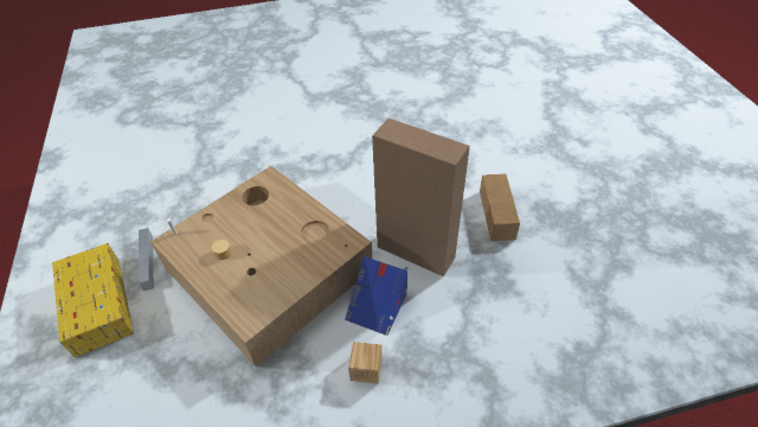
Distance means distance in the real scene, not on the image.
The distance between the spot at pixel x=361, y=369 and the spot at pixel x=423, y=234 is 0.190 m.
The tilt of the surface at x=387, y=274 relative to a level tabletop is 39°.
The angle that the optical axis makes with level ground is 48°.
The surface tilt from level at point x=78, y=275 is 0°.
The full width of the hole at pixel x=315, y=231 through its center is 0.039 m.
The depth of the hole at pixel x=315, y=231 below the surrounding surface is 0.005 m.
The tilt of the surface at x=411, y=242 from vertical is 0°.
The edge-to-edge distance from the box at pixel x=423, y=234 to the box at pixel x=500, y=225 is 0.062 m.
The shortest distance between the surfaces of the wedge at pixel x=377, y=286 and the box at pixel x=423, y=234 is 0.050 m.
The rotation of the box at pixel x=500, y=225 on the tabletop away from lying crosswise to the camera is 88°.
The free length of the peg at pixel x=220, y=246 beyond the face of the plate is 0.015 m.
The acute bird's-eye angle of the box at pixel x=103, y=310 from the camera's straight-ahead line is 25°.
